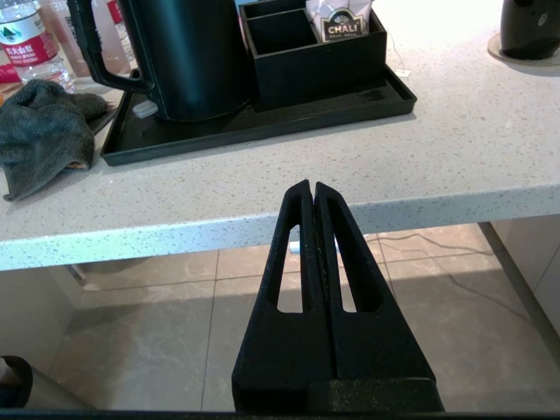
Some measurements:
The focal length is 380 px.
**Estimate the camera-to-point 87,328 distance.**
1272 millimeters, roughly.

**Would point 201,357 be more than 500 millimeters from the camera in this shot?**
yes

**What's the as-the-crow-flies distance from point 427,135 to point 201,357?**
They're about 1013 millimeters apart.

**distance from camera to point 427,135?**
Roughly 394 millimeters.

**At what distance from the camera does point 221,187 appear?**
That's 383 millimeters.

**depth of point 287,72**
Maybe 465 millimeters.

